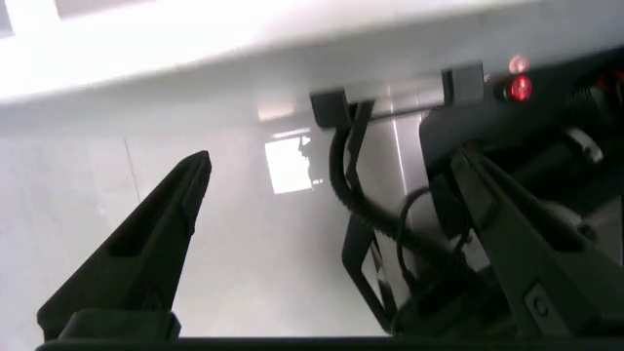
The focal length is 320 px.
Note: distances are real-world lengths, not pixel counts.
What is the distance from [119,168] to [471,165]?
0.71 metres

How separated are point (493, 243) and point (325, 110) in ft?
0.45

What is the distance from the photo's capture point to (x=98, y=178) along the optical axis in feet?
2.16

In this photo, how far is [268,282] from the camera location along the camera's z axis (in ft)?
2.10

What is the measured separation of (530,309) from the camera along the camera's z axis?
85 millimetres

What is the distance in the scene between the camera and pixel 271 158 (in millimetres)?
612

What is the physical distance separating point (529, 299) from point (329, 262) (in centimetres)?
56.1

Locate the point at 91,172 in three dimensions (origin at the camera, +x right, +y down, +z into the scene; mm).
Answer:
(-450, -17, 657)

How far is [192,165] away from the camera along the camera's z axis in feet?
0.38

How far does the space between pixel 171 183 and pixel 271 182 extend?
511 millimetres

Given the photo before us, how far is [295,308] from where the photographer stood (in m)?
0.64

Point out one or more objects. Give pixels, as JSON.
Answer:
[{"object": "black cable", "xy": [339, 177]}]

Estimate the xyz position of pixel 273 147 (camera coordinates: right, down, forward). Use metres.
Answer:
(-0.068, -0.062, 0.607)

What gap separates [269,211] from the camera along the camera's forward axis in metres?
0.63

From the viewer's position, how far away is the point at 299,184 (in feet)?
2.02
